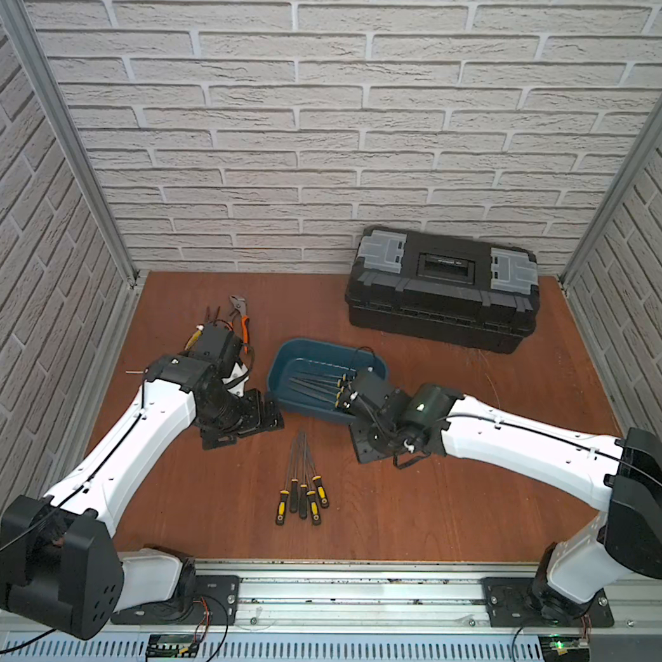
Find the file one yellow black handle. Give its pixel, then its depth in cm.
(280, 518), 83.1 cm
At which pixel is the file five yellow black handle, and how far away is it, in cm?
(322, 496), 85.6 cm
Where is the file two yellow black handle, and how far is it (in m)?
(293, 484), 0.872 m
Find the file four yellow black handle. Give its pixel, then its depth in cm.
(315, 512), 83.7 cm
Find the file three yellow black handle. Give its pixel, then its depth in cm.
(303, 490), 86.7 cm
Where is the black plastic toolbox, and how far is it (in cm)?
(452, 291), 97.2 cm
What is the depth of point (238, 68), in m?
0.864
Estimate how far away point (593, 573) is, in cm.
56.8
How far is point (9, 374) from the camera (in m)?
0.796
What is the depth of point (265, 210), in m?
1.116
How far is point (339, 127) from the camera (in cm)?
95.5
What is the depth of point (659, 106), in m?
0.900
